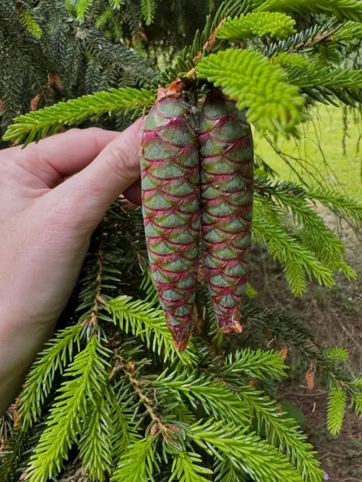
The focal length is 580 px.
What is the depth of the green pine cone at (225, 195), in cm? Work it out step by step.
Edge pixels: (225, 97), (225, 333)
Real size ≈ 9.4 cm
Size in the image = 333 - 97 = 236 px
Distance = focal length · real size / size in the image = 580 · 9.4 / 236 = 23.1 cm
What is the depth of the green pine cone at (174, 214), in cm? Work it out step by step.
Edge pixels: (170, 85), (179, 350)
Real size ≈ 10.5 cm
Size in the image = √((179 - 170)² + (350 - 85)²) = 265 px
Distance = focal length · real size / size in the image = 580 · 10.5 / 265 = 23.0 cm
